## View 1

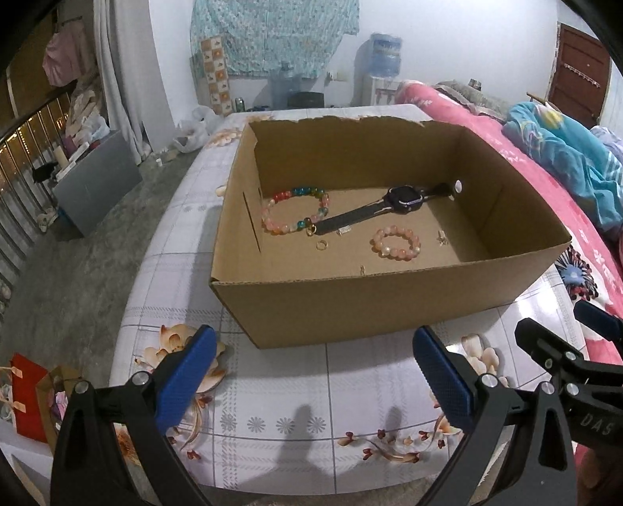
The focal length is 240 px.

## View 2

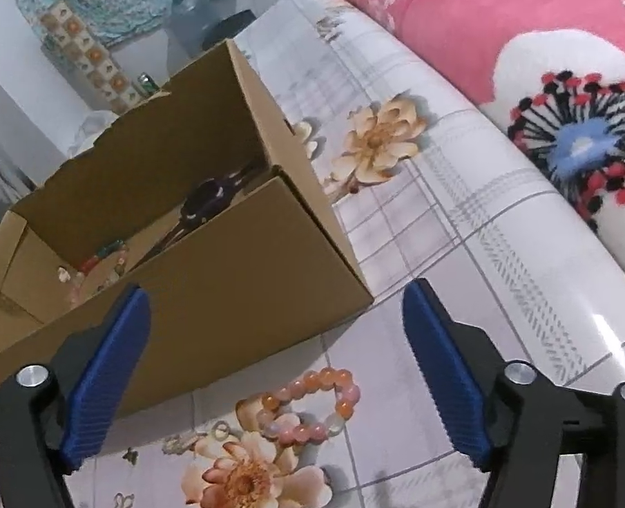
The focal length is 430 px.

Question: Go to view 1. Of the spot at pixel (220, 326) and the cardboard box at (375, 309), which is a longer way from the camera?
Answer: the spot at pixel (220, 326)

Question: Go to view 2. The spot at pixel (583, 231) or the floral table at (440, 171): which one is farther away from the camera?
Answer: the floral table at (440, 171)

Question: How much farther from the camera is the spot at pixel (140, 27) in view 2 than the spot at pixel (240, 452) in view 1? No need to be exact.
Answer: 170 cm

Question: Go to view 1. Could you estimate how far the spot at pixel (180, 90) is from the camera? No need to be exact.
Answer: approx. 133 cm

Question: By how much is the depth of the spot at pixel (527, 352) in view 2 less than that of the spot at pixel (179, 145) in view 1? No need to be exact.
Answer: 117 cm

